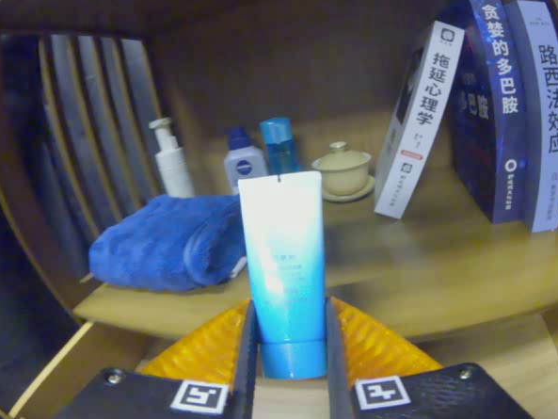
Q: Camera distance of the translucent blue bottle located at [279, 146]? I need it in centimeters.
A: 40.6 centimeters
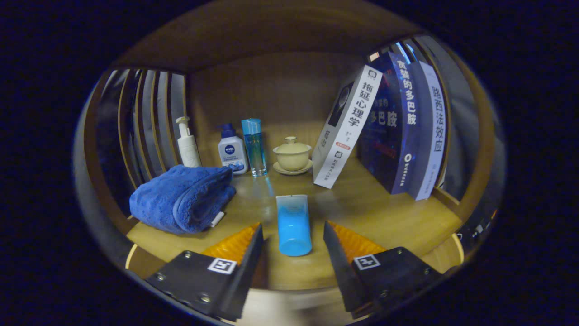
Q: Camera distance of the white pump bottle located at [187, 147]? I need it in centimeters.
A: 27.7 centimeters
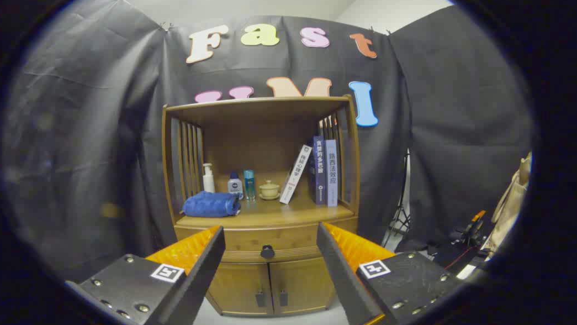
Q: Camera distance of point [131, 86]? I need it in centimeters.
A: 55.6 centimeters
